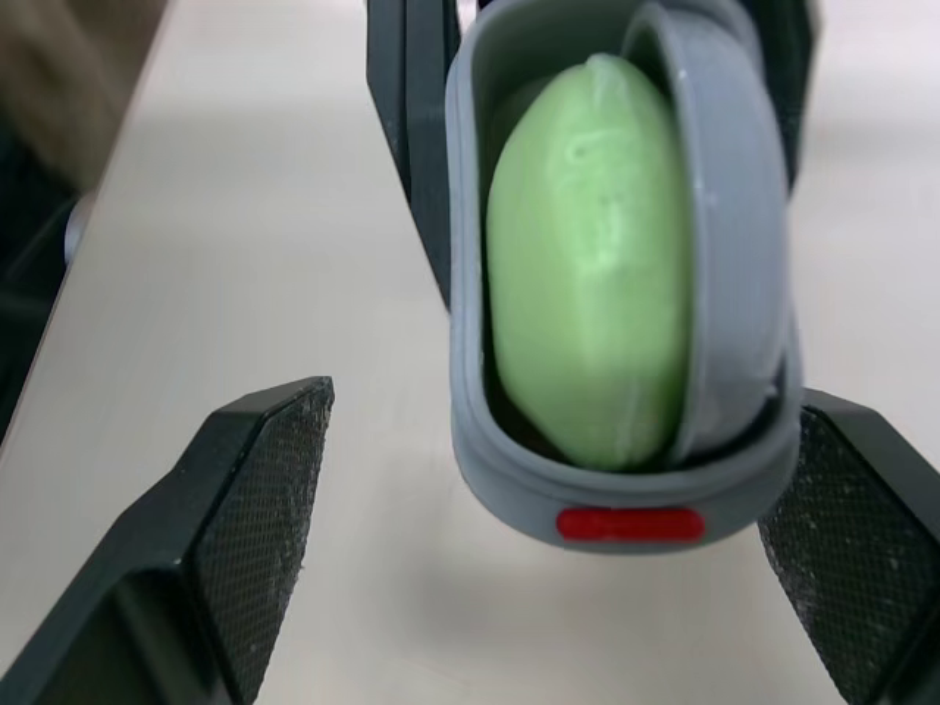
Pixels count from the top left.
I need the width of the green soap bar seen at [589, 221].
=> 2.2 centimeters.
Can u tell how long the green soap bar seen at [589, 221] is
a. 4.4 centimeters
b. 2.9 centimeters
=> a.
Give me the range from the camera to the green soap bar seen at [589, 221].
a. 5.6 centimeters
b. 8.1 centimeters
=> a.
